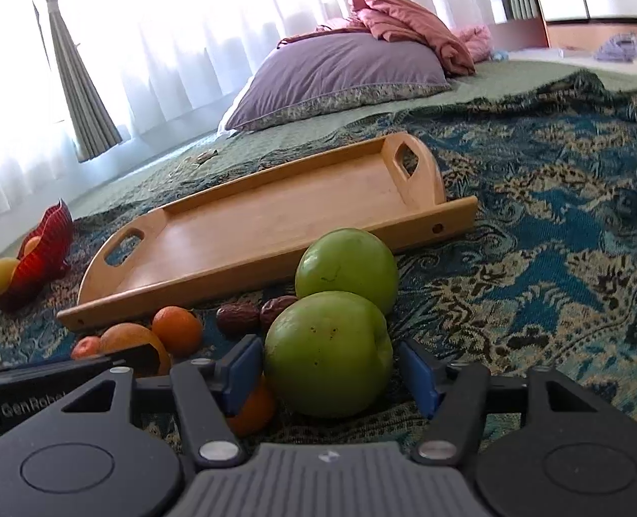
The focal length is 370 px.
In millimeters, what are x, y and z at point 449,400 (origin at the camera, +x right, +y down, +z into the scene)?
(28, 31, 74)

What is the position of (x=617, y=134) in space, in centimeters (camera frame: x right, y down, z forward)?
(33.5, -13.8, 30.4)

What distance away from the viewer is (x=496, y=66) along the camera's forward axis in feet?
3.247

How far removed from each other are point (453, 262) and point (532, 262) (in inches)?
1.99

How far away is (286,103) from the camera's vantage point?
0.998 m

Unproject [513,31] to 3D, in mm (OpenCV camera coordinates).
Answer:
(920, -1083, 1368)

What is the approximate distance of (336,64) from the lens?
0.925 meters

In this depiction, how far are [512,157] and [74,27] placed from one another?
6.714 ft

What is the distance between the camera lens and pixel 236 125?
1086mm

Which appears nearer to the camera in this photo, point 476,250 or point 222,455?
point 222,455

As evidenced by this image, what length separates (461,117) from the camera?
0.513 m

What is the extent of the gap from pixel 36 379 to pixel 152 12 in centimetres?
189.0

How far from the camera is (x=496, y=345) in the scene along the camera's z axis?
0.519 ft

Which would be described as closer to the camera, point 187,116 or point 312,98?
point 312,98

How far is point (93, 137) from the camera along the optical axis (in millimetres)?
1507

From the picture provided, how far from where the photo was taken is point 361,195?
0.346 m

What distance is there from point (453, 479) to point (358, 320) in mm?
95

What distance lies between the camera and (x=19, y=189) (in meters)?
1.136

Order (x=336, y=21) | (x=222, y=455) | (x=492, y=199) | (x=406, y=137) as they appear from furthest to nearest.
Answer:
(x=336, y=21), (x=406, y=137), (x=492, y=199), (x=222, y=455)

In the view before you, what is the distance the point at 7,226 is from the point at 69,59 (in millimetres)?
859

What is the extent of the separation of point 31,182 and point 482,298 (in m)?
1.684

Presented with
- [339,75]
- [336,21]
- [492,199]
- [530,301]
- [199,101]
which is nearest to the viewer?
[530,301]
